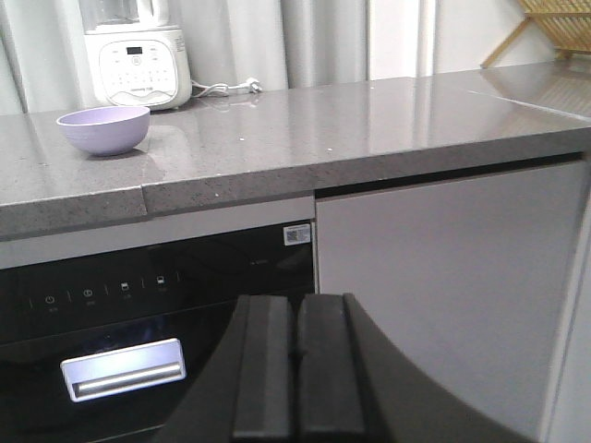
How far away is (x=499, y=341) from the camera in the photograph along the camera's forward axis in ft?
2.76

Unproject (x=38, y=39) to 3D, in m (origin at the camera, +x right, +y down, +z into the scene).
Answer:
(-0.580, -0.380, 1.042)

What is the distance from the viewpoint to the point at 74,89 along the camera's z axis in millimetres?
1104

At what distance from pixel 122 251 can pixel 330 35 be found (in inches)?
33.82

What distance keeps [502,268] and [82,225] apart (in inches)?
25.85

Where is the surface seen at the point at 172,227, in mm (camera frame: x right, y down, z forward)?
(-164, 28, 612)

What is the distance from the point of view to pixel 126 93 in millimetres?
945

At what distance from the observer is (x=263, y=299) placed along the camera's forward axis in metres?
0.11

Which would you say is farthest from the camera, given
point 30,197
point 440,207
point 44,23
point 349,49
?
point 349,49

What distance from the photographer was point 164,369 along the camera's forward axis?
69.1 centimetres

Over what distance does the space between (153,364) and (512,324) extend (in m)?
0.62

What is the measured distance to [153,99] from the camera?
3.151ft

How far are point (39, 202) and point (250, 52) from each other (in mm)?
756

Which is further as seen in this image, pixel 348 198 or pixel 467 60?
pixel 467 60

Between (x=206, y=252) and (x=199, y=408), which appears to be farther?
(x=206, y=252)

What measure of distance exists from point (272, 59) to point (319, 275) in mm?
689

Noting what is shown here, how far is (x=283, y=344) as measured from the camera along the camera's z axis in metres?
0.09

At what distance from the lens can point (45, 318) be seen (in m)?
0.62

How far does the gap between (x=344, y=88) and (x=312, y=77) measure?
0.11m

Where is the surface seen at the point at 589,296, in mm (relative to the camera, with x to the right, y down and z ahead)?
(532, 162, 831)

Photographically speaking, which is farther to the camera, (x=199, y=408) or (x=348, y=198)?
(x=348, y=198)

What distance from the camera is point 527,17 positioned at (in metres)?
1.29

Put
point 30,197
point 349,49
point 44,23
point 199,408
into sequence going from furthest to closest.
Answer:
point 349,49
point 44,23
point 30,197
point 199,408
